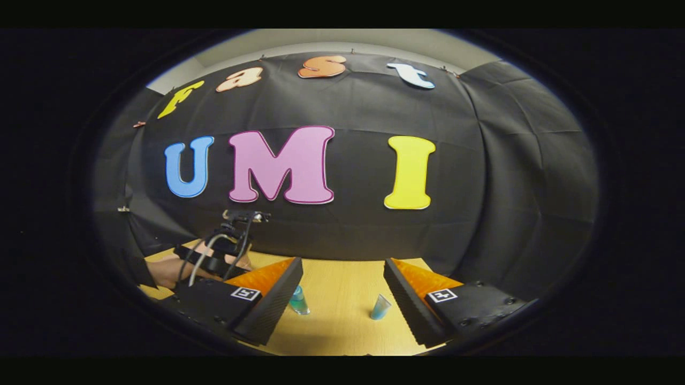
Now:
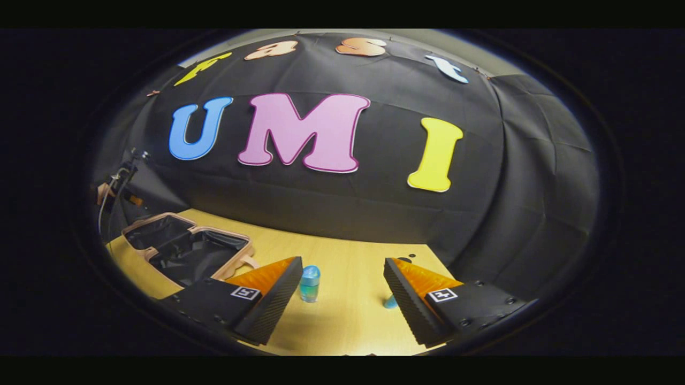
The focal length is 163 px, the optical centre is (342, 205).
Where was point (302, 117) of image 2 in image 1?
[275, 155]
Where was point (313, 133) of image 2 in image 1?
[288, 170]
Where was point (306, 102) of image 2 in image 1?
[277, 139]
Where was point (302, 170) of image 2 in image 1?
[285, 204]
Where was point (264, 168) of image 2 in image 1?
[253, 204]
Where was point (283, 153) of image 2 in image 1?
[266, 190]
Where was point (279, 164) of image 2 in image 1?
[264, 200]
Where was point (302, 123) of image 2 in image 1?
[276, 160]
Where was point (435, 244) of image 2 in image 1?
[430, 257]
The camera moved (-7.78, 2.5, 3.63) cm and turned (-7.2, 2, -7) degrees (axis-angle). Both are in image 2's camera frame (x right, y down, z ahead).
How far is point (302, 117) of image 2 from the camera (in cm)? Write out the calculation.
In image 1: (275, 155)
Lens distortion: too large to triangulate
Estimated depth: about 37.1 cm
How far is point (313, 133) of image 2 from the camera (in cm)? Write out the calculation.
In image 1: (288, 170)
Lens distortion: too large to triangulate
Estimated depth: about 39.5 cm
